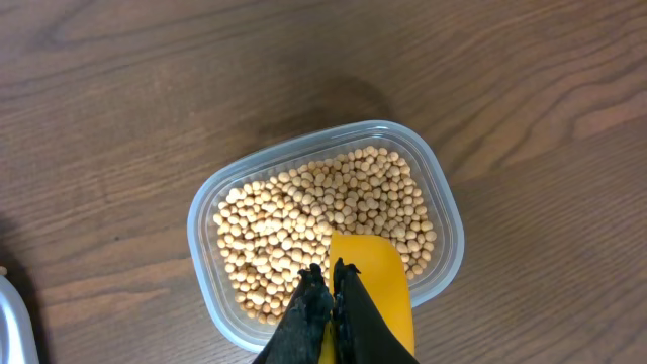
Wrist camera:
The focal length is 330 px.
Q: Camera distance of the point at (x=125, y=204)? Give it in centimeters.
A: Around 26.9 centimeters.
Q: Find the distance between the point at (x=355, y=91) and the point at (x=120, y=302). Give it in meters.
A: That's roughly 0.259 meters.
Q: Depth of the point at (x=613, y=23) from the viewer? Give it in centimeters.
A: About 30.3 centimeters from the camera.
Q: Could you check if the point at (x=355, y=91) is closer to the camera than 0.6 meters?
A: yes
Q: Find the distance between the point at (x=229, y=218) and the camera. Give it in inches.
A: Roughly 8.4 inches from the viewpoint.
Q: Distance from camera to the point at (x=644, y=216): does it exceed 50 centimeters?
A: no
